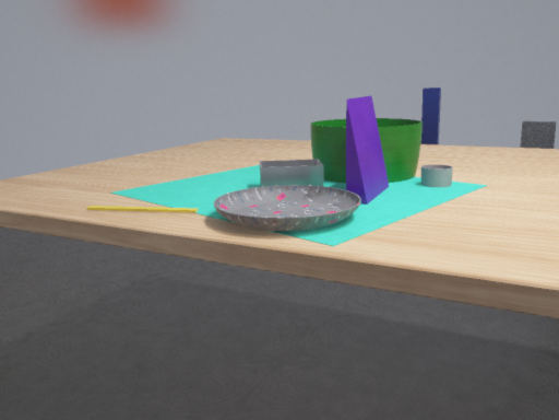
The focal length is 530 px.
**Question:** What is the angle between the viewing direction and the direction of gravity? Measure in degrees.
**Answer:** 76°.

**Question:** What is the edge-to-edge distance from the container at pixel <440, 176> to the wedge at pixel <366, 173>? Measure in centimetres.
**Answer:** 5.6 cm.

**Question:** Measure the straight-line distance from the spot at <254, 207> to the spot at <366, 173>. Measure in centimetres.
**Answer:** 17.2 cm.

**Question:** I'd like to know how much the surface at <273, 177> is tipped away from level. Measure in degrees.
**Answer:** 90°.

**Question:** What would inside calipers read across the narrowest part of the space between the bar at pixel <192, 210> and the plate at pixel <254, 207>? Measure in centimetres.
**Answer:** 3.9 cm.

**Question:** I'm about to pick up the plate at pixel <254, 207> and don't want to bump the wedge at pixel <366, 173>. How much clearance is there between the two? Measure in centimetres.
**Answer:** 1.4 cm.

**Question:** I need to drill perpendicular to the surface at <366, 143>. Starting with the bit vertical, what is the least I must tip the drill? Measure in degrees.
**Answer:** 78°.

